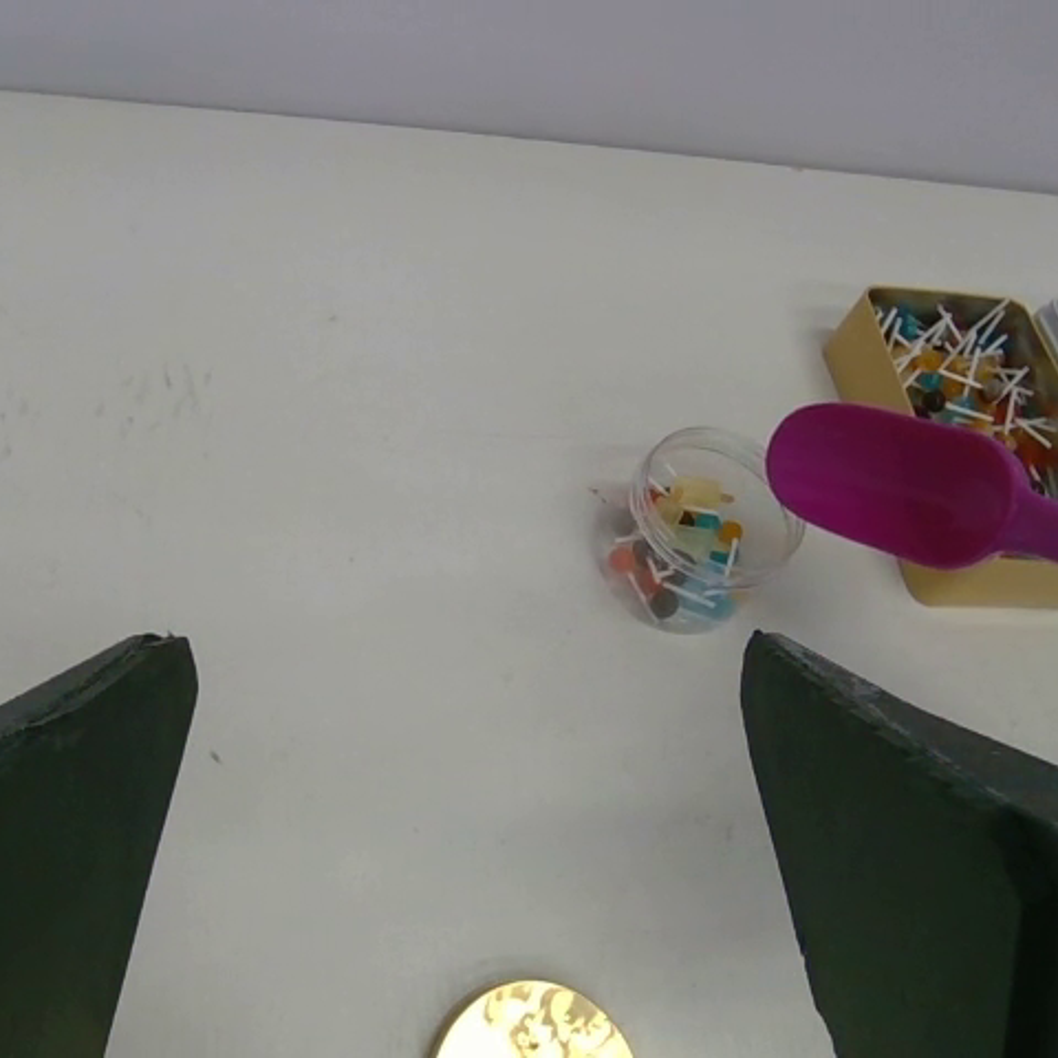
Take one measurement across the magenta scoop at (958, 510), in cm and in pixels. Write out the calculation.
True size ≈ 5.5 cm
Endpoints: (945, 568), (977, 433)
Apparent size = √((977 − 945)² + (568 − 433)²) = 139 px
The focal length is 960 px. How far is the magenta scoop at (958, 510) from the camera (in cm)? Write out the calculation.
Depth = focal length × true size / apparent size = 960 × 5.5 / 139 = 38.0 cm
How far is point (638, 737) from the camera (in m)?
0.443
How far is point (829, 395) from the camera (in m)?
0.586
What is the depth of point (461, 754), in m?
0.423
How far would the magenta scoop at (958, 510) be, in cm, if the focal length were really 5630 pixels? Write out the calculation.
Depth = focal length × true size / apparent size = 5630 × 5.5 / 139 = 222.8 cm
